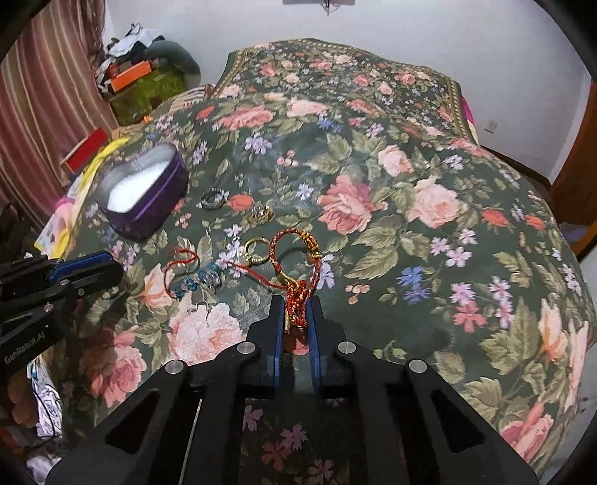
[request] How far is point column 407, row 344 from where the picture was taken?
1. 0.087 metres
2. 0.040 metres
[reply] 1
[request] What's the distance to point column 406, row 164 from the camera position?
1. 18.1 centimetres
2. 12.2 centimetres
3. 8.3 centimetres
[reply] 1
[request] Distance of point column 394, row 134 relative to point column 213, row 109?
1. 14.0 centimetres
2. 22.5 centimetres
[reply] 2
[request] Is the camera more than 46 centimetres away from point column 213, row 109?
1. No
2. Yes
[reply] 1
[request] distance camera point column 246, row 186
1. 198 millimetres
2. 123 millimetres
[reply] 1
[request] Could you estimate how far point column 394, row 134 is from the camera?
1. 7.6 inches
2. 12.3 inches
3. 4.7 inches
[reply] 1
